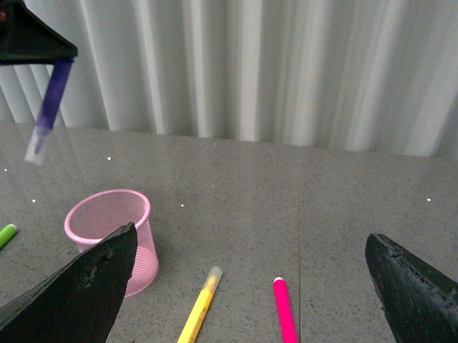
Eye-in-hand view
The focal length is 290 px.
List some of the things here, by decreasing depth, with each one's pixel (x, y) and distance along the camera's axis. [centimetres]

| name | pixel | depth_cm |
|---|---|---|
| green marker | [9, 231] | 41.0 |
| pink cup | [99, 215] | 34.3 |
| pink marker | [285, 316] | 29.6 |
| yellow marker | [190, 331] | 28.4 |

